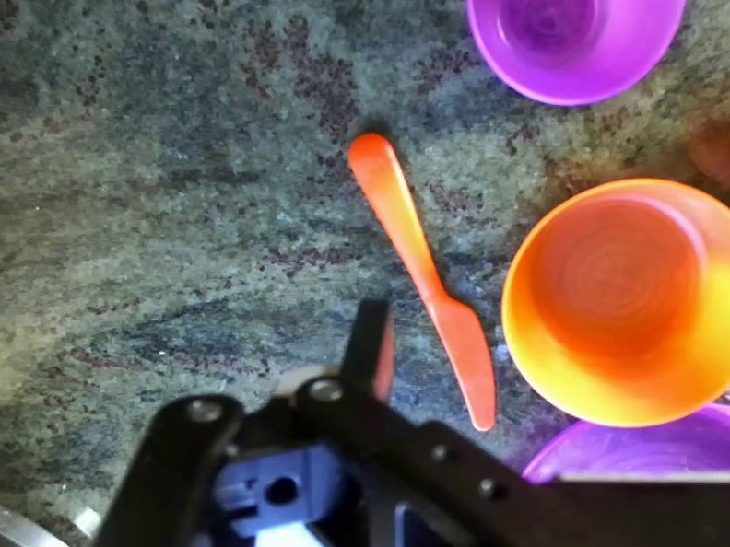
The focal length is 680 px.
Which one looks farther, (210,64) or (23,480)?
(23,480)

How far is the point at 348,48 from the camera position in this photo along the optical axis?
326 mm

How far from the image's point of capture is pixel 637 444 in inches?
14.28

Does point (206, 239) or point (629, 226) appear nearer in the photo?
point (629, 226)

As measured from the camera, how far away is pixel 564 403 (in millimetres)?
314

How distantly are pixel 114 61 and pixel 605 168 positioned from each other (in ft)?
0.81

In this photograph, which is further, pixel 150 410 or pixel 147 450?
pixel 150 410

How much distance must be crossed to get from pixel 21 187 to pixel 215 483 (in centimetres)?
32.7

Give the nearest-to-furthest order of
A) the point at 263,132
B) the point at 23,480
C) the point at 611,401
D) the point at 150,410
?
1. the point at 611,401
2. the point at 263,132
3. the point at 150,410
4. the point at 23,480

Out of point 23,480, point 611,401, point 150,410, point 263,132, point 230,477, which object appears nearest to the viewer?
point 230,477

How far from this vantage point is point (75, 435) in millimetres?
417

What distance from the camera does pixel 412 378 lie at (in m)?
0.37

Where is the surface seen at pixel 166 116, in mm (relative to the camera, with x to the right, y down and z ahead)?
(-98, -79, 350)

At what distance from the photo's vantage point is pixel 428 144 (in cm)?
33.4

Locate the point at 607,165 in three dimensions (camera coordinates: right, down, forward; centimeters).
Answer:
(12.0, -5.4, 32.3)

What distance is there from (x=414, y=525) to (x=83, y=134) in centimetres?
31.9

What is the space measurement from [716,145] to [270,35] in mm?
223

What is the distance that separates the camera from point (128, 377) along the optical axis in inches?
15.72

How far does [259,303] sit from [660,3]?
0.799 ft

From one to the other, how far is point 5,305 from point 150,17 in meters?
0.18

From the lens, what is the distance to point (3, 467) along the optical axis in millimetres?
431

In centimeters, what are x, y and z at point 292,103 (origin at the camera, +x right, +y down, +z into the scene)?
(-3.5, -8.4, 33.8)

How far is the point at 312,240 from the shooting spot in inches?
14.11
